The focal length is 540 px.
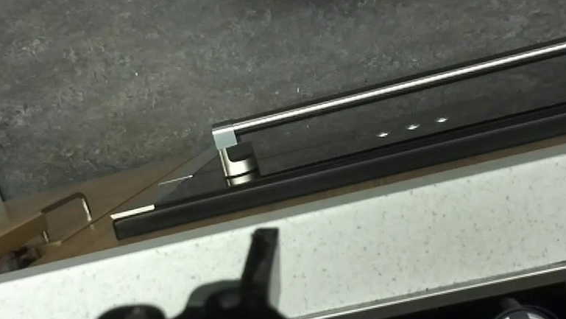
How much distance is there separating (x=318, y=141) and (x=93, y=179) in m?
0.838

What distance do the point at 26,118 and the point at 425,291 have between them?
1.243 meters

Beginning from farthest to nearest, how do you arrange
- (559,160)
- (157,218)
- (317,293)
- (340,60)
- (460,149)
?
(340,60) → (157,218) → (460,149) → (317,293) → (559,160)

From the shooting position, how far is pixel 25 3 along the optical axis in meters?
1.283

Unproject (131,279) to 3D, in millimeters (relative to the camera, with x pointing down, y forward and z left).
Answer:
(79, 361, 100)

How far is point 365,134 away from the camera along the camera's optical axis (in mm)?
577

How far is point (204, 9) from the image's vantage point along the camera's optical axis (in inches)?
48.12

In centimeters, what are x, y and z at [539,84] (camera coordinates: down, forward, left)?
(-8.6, 60.4, -29.5)

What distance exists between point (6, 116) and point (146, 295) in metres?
1.159

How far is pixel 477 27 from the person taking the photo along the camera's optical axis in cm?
114.6

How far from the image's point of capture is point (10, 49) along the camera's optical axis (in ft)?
4.305

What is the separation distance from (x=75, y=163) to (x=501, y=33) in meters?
1.033

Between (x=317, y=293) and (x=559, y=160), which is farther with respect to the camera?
(x=317, y=293)

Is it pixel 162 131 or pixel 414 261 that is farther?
pixel 162 131

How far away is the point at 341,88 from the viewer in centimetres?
120.7

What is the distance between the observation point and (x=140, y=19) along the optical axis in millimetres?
1249

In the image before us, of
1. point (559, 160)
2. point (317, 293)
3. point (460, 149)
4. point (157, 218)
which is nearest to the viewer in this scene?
point (559, 160)

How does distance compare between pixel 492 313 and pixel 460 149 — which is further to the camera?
pixel 460 149

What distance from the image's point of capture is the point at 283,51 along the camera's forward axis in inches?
47.73

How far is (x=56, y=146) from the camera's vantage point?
1.347m

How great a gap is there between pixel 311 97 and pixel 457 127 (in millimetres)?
736

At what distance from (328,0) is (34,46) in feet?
2.264

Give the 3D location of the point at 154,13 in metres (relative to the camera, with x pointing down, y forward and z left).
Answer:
(-0.326, 1.242, 0.286)
